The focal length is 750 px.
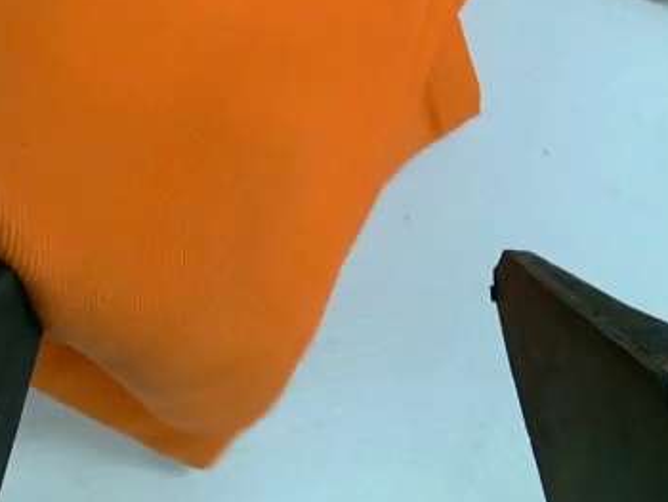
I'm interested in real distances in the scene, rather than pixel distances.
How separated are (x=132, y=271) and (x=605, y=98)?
0.286 metres

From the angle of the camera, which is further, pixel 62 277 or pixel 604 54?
pixel 604 54

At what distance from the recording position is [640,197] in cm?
38.4

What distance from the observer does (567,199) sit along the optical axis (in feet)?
1.177

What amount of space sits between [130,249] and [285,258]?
4.9 centimetres

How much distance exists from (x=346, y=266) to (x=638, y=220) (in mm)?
173

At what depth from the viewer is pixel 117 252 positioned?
173 millimetres

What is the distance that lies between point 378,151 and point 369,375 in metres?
0.095

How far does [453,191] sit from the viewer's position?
12.80 inches

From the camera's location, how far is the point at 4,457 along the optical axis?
0.131 m

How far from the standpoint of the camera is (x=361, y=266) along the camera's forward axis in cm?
30.0

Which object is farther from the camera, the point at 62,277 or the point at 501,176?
the point at 501,176

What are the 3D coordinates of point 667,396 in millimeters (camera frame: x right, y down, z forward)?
(37, 16, 87)

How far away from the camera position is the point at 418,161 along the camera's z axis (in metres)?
0.317

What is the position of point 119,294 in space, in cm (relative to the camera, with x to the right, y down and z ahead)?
(-5.0, 1.0, 17.2)

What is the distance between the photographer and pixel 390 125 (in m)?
0.252

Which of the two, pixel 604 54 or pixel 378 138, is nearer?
pixel 378 138
